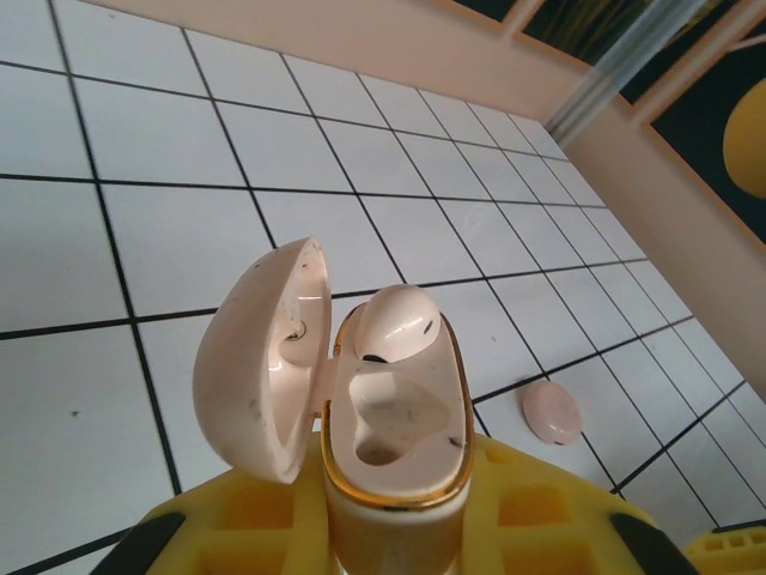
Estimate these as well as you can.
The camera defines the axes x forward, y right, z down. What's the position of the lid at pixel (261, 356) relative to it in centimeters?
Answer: (6.1, -1.5, 0.8)
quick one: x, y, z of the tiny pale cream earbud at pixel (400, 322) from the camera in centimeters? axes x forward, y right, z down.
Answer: (8.6, 0.4, 0.6)
